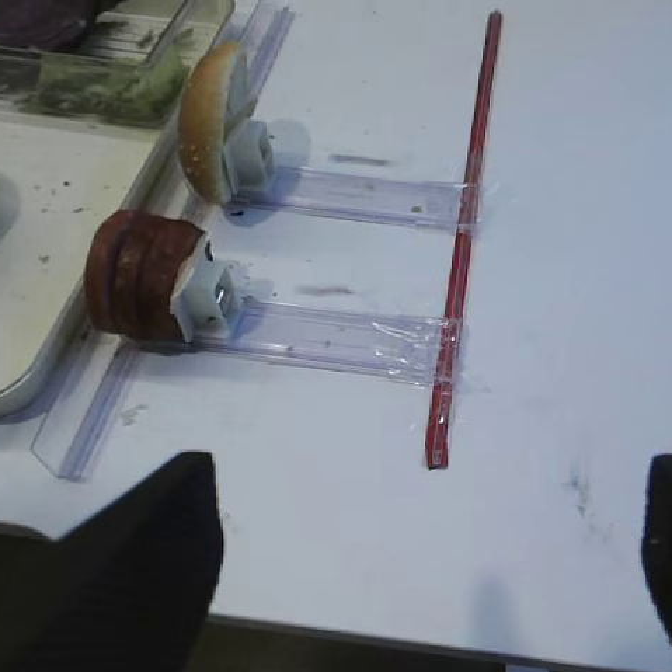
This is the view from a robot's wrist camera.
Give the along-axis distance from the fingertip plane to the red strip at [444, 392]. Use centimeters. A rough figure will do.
22cm
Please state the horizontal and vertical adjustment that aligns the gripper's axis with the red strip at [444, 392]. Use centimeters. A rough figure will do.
right: 1cm, down: 9cm
